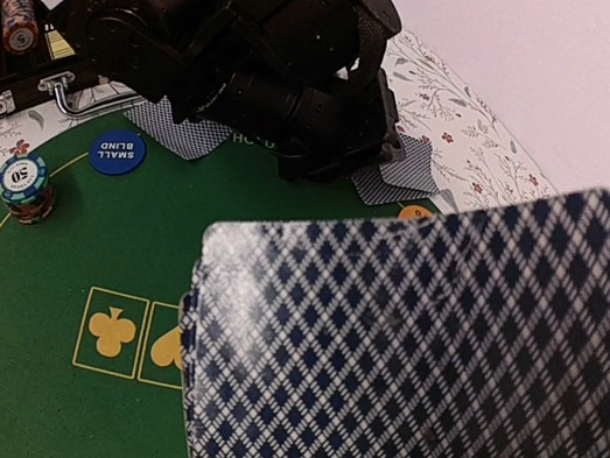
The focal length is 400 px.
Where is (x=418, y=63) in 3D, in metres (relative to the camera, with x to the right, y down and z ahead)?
(0.161, -0.240, 0.524)

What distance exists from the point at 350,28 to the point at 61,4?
14.1cm

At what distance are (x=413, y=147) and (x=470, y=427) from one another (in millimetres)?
395

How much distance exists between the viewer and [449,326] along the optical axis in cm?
4.9

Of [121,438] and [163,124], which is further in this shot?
[163,124]

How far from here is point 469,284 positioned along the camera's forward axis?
4.9cm

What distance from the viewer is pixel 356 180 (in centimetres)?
35.9

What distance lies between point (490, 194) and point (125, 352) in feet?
1.32

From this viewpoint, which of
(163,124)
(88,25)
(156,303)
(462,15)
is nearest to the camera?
(88,25)

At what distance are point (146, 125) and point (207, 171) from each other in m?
0.07

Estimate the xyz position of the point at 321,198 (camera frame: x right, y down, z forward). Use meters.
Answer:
(0.014, -0.026, 0.341)

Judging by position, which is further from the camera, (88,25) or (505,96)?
(505,96)

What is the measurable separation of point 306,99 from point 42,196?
0.19 m

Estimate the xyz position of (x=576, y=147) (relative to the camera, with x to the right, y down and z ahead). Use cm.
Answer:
(36.3, -11.3, 43.9)

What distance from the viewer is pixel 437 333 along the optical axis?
50mm

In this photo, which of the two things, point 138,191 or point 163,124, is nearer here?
point 138,191

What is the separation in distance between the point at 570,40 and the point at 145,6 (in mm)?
492

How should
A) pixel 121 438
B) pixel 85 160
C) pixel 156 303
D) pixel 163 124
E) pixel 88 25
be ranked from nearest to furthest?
pixel 88 25, pixel 121 438, pixel 156 303, pixel 85 160, pixel 163 124

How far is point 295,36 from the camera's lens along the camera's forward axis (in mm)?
170

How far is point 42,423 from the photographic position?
0.19 meters

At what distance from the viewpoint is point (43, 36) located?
0.32 metres

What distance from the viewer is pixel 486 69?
50.6cm

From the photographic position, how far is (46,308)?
0.23m
